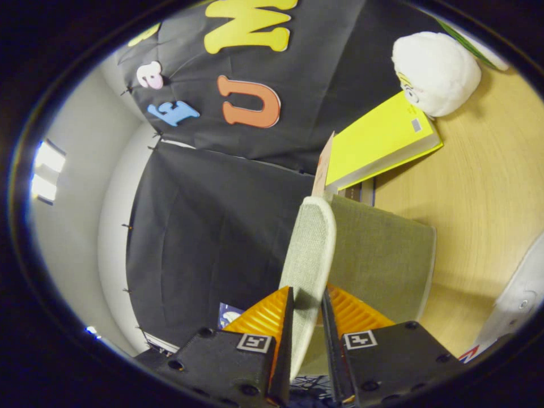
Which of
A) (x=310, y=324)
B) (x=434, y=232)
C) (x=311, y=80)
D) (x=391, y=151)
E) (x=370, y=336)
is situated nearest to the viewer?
(x=370, y=336)

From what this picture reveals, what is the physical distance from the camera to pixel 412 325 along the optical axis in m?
0.047

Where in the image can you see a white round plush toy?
(437, 71)

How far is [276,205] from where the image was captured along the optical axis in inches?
40.73

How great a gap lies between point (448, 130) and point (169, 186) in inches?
56.72

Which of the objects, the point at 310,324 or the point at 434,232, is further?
the point at 434,232

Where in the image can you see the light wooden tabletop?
(493, 187)

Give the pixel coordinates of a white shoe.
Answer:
(528, 283)

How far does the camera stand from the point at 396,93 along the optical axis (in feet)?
1.095

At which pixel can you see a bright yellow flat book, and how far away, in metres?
(379, 141), 0.279 metres

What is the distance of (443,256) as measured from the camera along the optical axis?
0.135 m

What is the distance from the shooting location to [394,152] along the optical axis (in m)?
0.237

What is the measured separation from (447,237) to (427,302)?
0.329ft

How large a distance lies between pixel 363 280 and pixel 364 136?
0.336 m

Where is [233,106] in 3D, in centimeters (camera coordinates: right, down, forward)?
(-18.9, -48.1, 67.9)

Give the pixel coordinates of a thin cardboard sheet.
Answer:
(323,165)

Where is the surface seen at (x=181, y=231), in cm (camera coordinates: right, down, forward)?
(-62.4, 20.3, 111.9)

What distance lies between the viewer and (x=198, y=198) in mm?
1121

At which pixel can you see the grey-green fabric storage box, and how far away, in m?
[386, 260], 0.146 m

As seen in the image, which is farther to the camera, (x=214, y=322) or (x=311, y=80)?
(x=214, y=322)

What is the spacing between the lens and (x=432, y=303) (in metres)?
0.117

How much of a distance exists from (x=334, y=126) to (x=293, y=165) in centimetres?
43.7

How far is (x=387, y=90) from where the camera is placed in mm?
346
